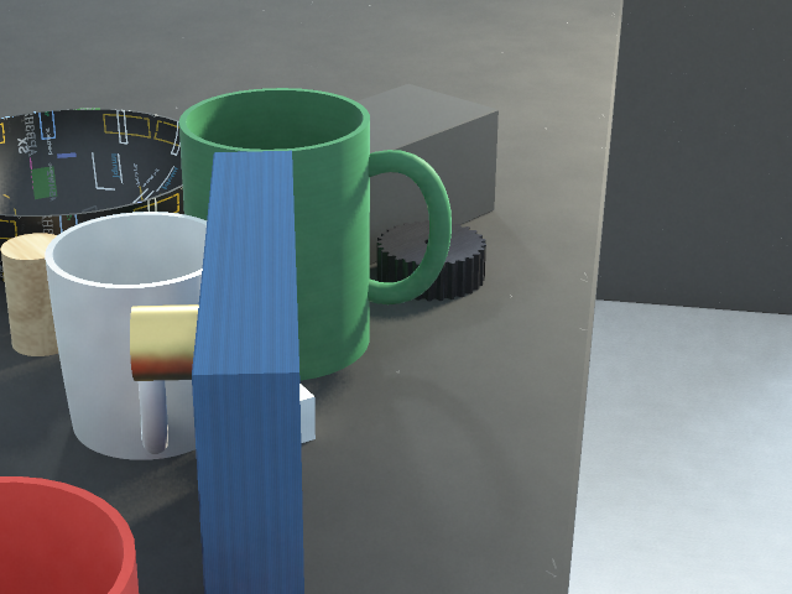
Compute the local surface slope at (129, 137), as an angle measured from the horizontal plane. 72 deg
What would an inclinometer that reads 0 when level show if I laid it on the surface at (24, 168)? 59 deg
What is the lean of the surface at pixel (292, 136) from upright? 0 deg
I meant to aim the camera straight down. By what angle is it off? 64 deg
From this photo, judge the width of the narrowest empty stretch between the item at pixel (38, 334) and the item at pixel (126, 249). 4 cm
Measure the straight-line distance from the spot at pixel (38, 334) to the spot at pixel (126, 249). 7 cm
